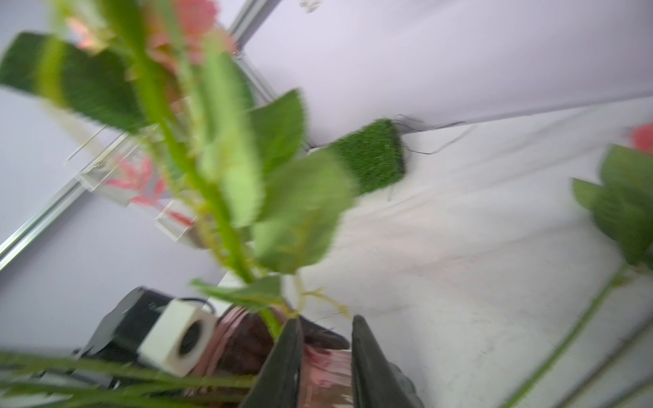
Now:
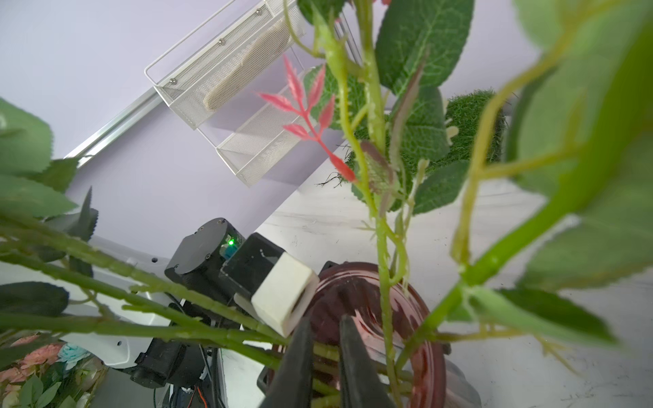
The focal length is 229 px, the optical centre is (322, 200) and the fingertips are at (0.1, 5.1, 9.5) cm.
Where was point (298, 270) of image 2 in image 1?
[184, 311]
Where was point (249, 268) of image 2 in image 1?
[139, 323]
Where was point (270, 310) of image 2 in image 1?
[155, 353]
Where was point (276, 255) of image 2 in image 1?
[164, 304]
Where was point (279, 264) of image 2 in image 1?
[166, 311]
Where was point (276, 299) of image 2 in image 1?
[161, 342]
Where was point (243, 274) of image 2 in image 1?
[133, 330]
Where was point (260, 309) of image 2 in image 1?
[147, 355]
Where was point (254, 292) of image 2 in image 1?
[139, 342]
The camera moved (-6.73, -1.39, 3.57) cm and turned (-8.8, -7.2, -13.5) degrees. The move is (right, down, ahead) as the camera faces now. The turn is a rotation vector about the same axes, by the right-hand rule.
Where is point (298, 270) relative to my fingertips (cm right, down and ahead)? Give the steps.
Match in image 1: (184, 311)
Lens distortion: small
Corrected for the turn = (184, 311) rotated by (8.8, 7.2, 13.5) degrees = (211, 237)
Shift in x = 211 - 298 = -87 px
Pixels from centre = 211 - 322 = -111 px
Depth = (focal length * move right - pixels from centre * move ahead) / shift = (229 * (-6.73) - (-111) * 3.57) / (-87) = (-1541.17 - (-396.27)) / (-87) = -1144.9 / (-87) = 13.2 cm
Right of the camera: about -1.4 cm
Down from the camera: about 3.7 cm
From the fingertips = (right, down, depth) - fingertips = (-1.4, 3.7, 13.2) - (0.1, 5.1, 9.5) = (-1.5, -1.4, 3.7) cm
Between the fingers? no
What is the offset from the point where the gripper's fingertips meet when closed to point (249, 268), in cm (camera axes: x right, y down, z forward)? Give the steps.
Match in image 1: (139, 323)
Lens distortion: small
Corrected for the turn = (139, 323) rotated by (8.8, 7.2, 13.5) degrees = (173, 237)
Shift in x = 173 - 249 = -76 px
Pixels from centre = 173 - 322 = -149 px
Depth = (focal length * move right - pixels from centre * move ahead) / shift = (229 * (-6.73) - (-149) * 3.57) / (-76) = (-1541.17 - (-531.93)) / (-76) = -1009.24 / (-76) = 13.3 cm
Right of the camera: about -4.2 cm
Down from the camera: about 3.7 cm
From the fingertips = (right, down, depth) - fingertips = (-4.2, 3.7, 13.3) - (0.1, 5.1, 9.5) = (-4.3, -1.4, 3.8) cm
Between the fingers? no
